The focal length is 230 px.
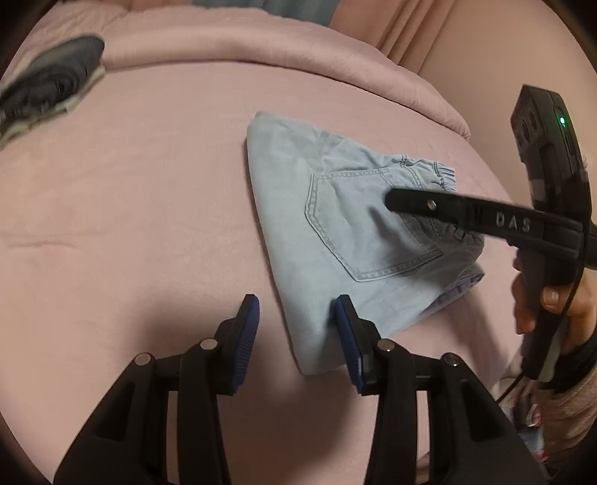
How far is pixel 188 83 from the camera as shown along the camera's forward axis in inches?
10.84

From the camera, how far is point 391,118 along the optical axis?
0.430 m

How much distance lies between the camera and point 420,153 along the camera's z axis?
35.9 centimetres

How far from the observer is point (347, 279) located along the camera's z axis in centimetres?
14.7

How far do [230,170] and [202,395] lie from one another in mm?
175

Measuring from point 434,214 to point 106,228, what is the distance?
9.24 inches

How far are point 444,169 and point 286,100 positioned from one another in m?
0.253

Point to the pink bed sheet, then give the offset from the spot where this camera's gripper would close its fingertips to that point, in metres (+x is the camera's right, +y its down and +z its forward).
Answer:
[131, 209], offset (-0.124, -0.060, 0.005)

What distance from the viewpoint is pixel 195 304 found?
118 mm

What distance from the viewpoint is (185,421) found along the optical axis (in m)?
0.040

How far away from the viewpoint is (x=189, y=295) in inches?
4.70

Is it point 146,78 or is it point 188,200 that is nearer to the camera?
point 188,200

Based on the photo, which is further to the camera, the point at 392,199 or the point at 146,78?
the point at 146,78

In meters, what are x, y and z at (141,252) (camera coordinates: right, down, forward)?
(-0.102, 0.006, 0.122)

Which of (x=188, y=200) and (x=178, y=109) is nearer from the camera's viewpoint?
(x=188, y=200)

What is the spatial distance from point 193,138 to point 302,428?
25.5 cm

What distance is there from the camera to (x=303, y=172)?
7.19 inches

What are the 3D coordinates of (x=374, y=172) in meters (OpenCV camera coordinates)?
(0.073, -0.069, 0.207)
